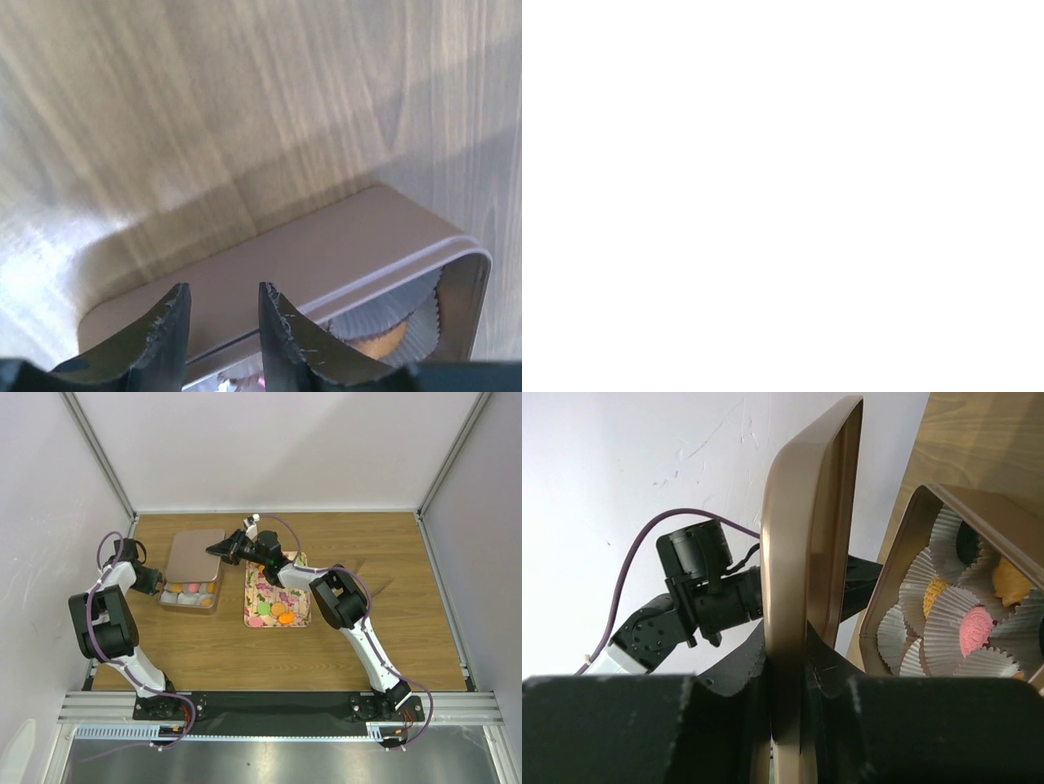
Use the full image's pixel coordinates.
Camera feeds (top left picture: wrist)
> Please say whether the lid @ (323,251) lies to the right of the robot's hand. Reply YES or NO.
YES
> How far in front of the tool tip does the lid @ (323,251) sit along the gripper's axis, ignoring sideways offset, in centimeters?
2.8
